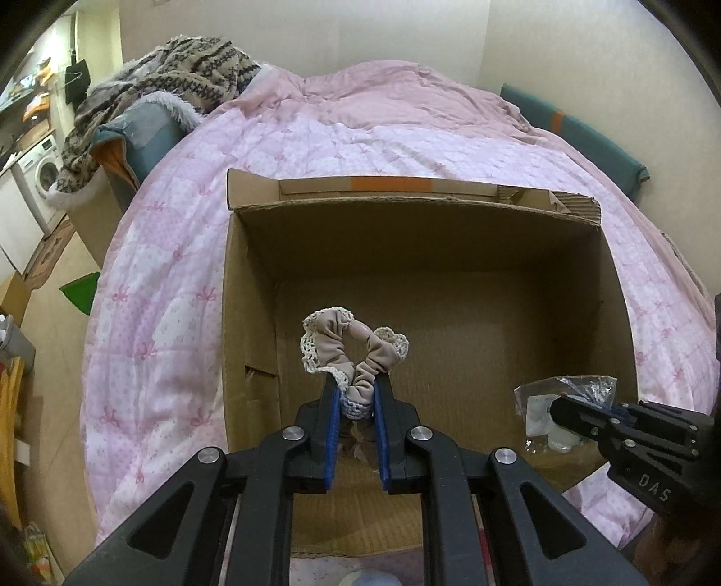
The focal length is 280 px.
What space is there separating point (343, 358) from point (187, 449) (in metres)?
0.171

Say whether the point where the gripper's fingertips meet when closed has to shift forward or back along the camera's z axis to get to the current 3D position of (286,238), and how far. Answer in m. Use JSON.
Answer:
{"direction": "forward", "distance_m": 0.036}

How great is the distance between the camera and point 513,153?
0.668 metres

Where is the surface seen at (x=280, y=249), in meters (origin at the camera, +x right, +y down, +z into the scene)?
(-0.052, -0.038, 0.179)

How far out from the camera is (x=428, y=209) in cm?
15.1

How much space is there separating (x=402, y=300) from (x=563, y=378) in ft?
0.482

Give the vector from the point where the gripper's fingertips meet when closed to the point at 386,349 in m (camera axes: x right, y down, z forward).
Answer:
(0.013, -0.016, -0.013)

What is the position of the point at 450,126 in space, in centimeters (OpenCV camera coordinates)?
(33.2, -64.5, 80.2)

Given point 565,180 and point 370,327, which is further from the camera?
point 565,180

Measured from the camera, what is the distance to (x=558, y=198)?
21.9cm

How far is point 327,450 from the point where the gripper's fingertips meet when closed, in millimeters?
58

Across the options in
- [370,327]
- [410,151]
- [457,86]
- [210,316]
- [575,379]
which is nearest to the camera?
[575,379]

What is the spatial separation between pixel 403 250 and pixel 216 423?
0.210m

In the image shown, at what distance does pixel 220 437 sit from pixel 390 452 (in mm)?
180

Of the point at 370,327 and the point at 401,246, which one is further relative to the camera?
the point at 370,327

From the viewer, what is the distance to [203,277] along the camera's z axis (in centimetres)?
27.6

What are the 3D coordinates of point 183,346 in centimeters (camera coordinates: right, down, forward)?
(-16.8, 3.9, 22.9)

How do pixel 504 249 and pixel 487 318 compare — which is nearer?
pixel 504 249

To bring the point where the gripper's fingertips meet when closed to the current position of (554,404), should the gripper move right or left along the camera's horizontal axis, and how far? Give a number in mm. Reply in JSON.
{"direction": "right", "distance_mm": 125}

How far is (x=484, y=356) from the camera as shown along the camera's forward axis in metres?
0.228

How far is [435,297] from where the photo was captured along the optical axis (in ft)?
0.792

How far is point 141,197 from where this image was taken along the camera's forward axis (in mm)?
280

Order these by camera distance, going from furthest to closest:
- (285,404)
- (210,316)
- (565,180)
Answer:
(565,180) > (210,316) > (285,404)

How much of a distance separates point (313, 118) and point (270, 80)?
0.263 meters

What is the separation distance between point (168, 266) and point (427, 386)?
1.003ft

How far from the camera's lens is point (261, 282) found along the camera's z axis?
7.41 inches

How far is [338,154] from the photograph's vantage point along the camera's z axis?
515 mm
